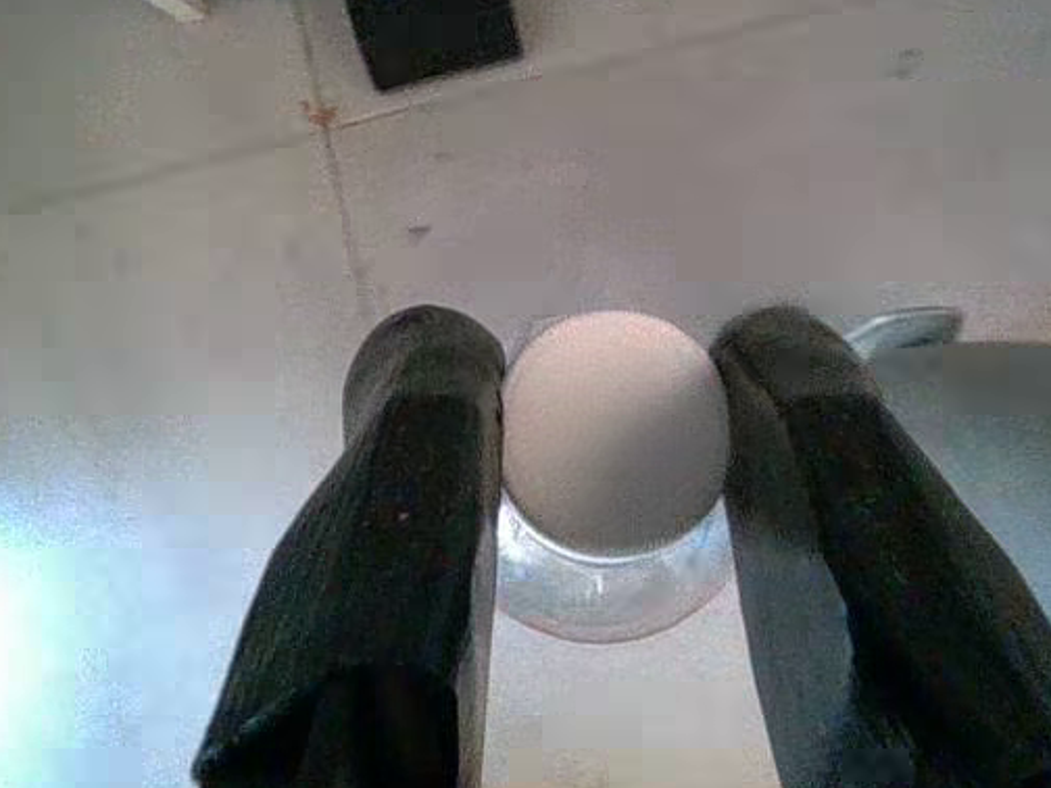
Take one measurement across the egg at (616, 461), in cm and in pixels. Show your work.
Physical span ≈ 2.7 cm
Opposite edges: (616, 311), (616, 555)
Span in the image = 555 - 311 = 244 px
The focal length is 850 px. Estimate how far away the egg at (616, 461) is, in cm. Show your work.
Depth = focal length * physical span / span in the image = 850 * 2.7 / 244 = 9.4 cm
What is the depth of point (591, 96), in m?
0.599
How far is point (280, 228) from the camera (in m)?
0.646
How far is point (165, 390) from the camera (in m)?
0.667
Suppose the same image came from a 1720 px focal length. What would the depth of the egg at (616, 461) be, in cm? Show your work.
Depth = focal length * physical span / span in the image = 1720 * 2.7 / 244 = 19.0 cm
